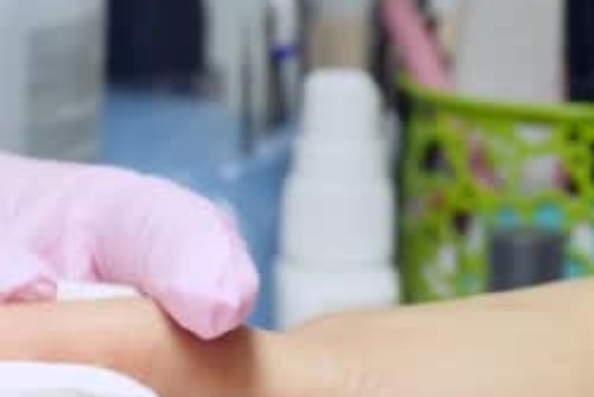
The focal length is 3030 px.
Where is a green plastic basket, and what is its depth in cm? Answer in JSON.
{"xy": [509, 186], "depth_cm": 93.5}
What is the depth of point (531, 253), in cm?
90.5
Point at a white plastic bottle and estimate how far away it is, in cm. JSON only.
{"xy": [336, 205], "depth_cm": 95.3}
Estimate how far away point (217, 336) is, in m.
0.742
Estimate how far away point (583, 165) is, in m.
0.931
